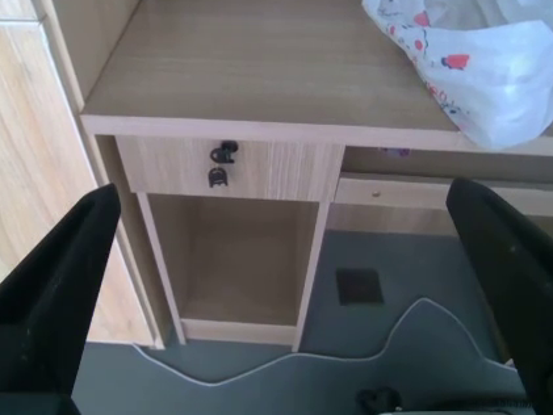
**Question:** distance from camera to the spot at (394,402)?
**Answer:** about 0.938 m

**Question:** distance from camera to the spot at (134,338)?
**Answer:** about 0.888 m

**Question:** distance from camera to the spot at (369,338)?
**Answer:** about 1.043 m

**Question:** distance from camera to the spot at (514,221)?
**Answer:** about 0.110 m

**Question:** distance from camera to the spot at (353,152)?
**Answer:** about 0.587 m

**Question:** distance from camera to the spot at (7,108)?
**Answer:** about 0.457 m

